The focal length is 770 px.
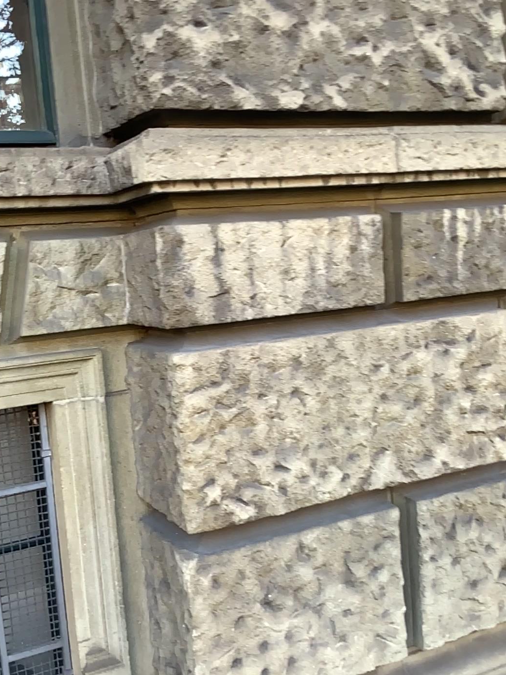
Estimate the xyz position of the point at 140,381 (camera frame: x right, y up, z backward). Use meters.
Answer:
(-0.30, -0.12, -2.05)

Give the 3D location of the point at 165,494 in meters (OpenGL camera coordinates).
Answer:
(-0.22, -0.40, -1.98)

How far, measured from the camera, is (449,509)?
2288 mm

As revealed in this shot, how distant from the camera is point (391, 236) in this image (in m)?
2.11

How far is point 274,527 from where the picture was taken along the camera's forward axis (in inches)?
81.5

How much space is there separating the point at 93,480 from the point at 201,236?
770 mm

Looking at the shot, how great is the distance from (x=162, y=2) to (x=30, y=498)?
139 centimetres

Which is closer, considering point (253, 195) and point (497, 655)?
point (253, 195)

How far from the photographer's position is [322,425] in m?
2.04

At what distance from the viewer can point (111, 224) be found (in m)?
2.01

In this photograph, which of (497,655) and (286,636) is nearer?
(286,636)

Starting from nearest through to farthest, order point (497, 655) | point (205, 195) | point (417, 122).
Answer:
point (205, 195)
point (417, 122)
point (497, 655)

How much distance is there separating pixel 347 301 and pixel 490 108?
2.36ft

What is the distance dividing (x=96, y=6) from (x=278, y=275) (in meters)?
0.79

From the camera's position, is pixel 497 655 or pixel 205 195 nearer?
pixel 205 195

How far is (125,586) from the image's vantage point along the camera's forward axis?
2.25 meters

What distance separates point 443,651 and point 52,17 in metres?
2.14

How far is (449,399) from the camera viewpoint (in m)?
2.24

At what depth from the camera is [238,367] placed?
192 centimetres

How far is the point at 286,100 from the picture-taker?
1.93m

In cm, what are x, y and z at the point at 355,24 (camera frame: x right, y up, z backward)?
(26, 81, -201)

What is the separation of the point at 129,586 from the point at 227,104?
4.51 feet

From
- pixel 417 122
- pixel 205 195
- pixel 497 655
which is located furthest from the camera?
pixel 497 655
